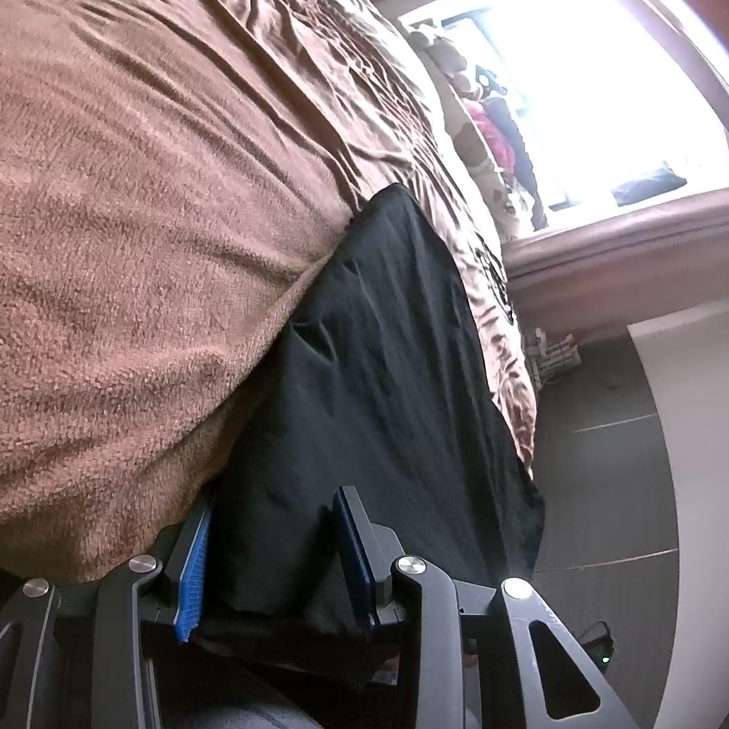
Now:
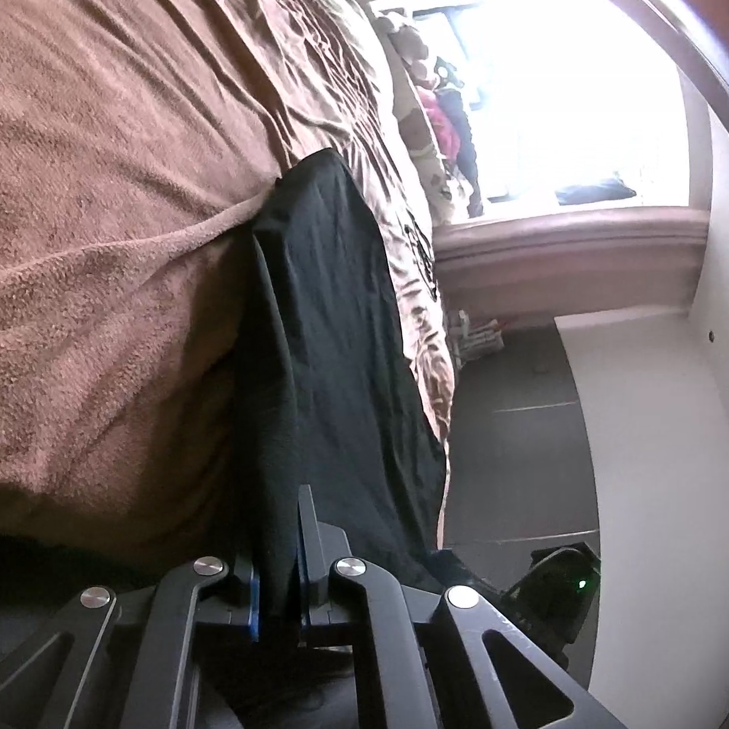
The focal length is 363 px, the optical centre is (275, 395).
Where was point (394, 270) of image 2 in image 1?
[472, 301]
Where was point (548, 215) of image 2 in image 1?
[609, 218]
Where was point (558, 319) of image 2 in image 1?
[631, 327]
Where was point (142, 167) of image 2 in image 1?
[217, 240]
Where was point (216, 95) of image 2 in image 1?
[278, 145]
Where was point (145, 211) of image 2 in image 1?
[226, 288]
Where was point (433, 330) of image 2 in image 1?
[513, 356]
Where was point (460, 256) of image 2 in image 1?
[531, 272]
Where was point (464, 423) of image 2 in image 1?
[546, 448]
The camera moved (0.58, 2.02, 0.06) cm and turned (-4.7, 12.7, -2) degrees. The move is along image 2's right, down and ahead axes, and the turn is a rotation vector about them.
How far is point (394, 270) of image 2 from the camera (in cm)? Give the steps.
Same point in image 1: (472, 301)
Lens distortion: too large to triangulate
Depth by eye ≈ 56.7 cm
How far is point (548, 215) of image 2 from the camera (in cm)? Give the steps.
Same point in image 1: (609, 218)
Lens distortion: too large to triangulate
Depth by eye ≈ 122.6 cm
